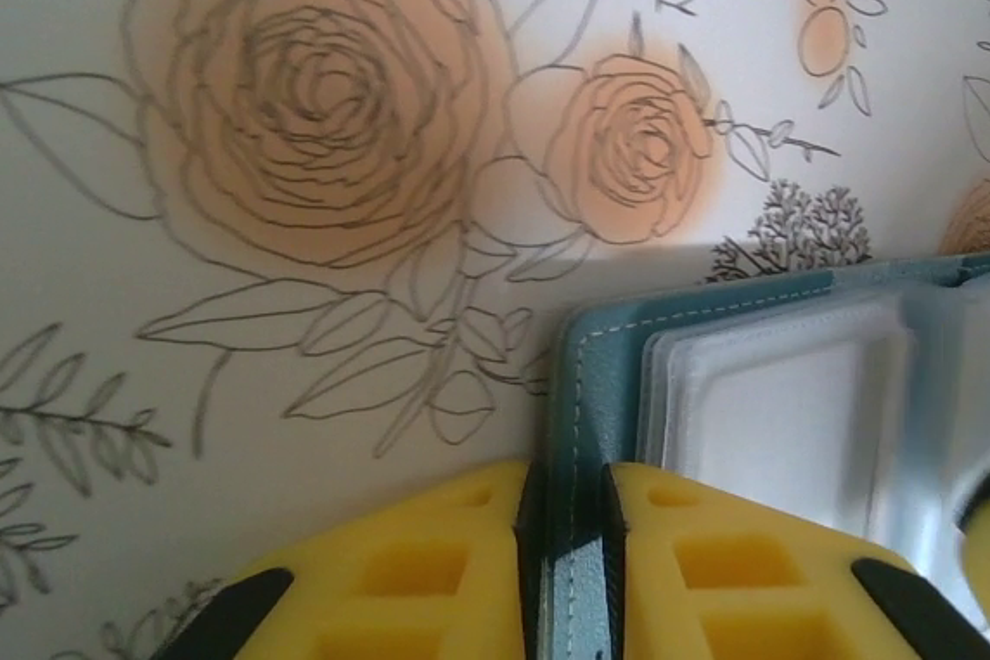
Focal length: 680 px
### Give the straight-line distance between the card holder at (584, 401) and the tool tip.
1.4 centimeters.

